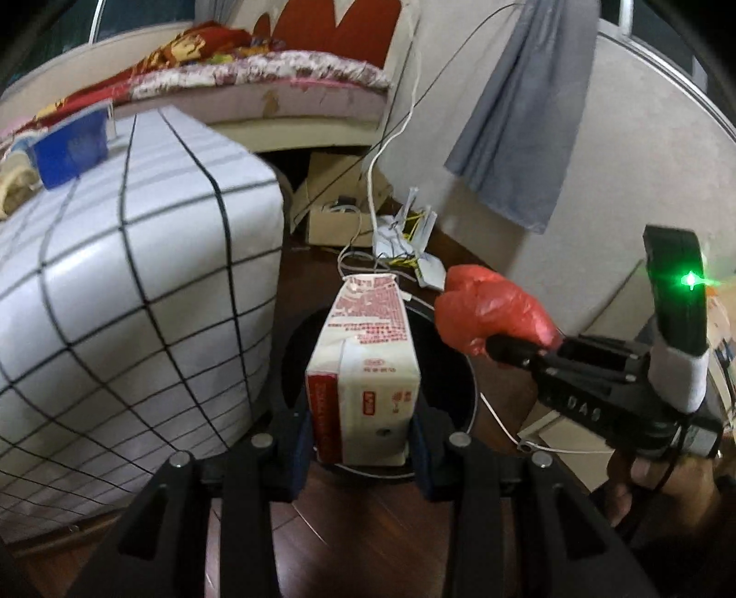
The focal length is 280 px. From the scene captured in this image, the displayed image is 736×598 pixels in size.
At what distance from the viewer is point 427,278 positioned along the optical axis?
0.762m

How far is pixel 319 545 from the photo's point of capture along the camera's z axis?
1.089ft

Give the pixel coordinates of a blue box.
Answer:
(69,147)

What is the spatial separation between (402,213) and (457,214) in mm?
209

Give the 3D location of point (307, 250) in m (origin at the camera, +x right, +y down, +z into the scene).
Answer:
(-0.154, -0.189, 0.812)

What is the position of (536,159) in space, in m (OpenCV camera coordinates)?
(0.372, -0.325, 0.442)

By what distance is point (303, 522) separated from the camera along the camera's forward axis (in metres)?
0.354

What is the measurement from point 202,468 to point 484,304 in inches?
6.93

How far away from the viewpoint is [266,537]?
1.73 inches

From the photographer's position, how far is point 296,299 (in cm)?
67.2

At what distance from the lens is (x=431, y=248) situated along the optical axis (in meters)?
0.940

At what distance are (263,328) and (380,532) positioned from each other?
0.409 metres

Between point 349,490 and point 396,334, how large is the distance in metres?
0.419

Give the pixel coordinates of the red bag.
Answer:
(492, 313)

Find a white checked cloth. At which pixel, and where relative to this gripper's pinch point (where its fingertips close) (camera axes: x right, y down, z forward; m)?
(138, 276), offset (-0.092, -0.050, -0.039)

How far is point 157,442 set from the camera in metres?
0.174

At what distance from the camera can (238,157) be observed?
0.134 metres

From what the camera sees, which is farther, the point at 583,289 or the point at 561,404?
the point at 583,289

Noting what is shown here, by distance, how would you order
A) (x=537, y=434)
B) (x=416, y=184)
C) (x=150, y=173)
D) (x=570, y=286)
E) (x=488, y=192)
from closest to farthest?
(x=150, y=173)
(x=537, y=434)
(x=488, y=192)
(x=570, y=286)
(x=416, y=184)

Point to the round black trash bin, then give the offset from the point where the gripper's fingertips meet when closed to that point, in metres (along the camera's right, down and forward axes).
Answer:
(456, 368), offset (0.126, 0.037, 0.216)

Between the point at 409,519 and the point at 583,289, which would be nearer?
the point at 409,519
